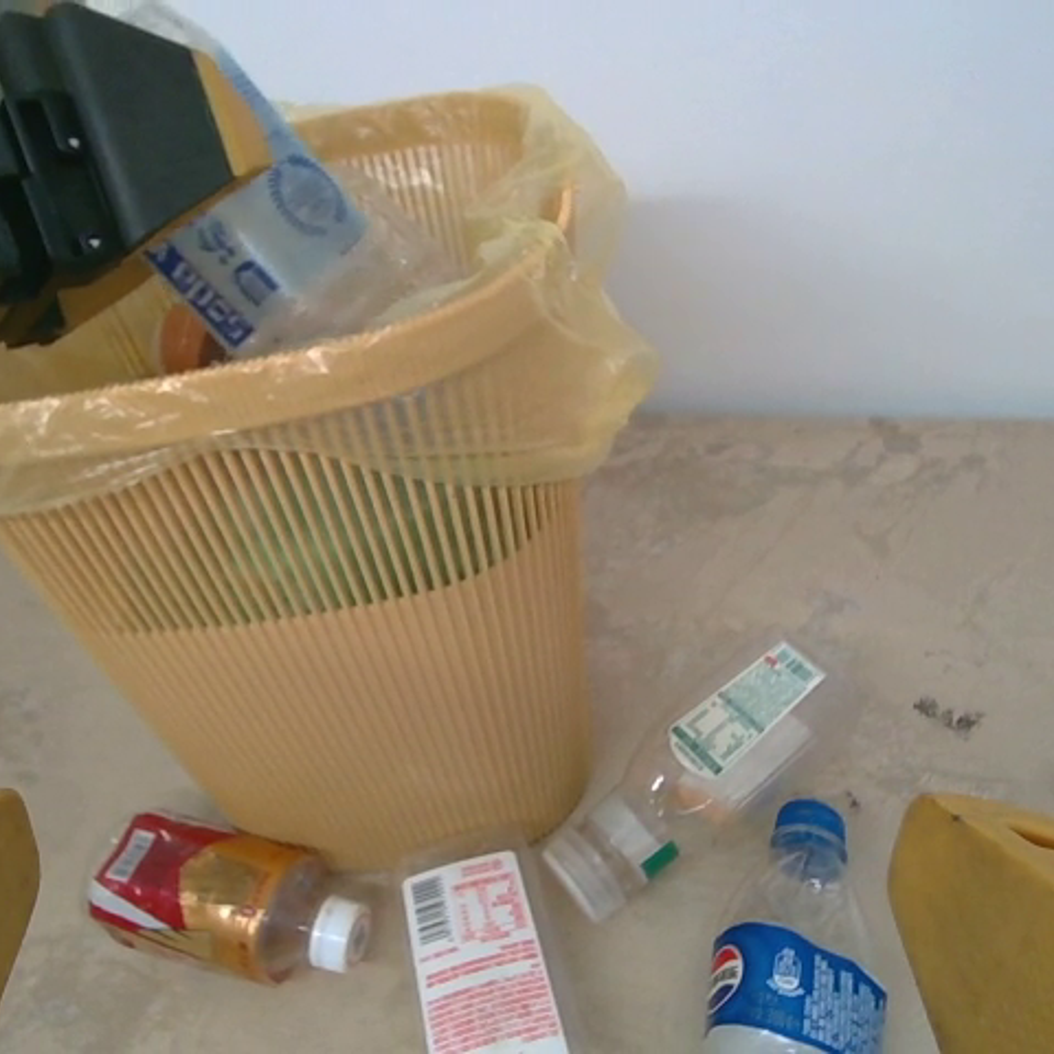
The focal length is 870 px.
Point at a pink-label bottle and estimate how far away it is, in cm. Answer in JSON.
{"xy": [481, 967], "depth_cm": 34.8}
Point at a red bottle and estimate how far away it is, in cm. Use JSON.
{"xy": [222, 901], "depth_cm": 38.1}
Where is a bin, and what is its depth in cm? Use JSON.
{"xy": [354, 637], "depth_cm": 30.6}
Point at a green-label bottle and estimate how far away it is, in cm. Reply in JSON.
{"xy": [703, 758], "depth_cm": 38.7}
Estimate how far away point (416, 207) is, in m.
0.431
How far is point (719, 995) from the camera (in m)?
0.332
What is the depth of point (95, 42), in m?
0.217
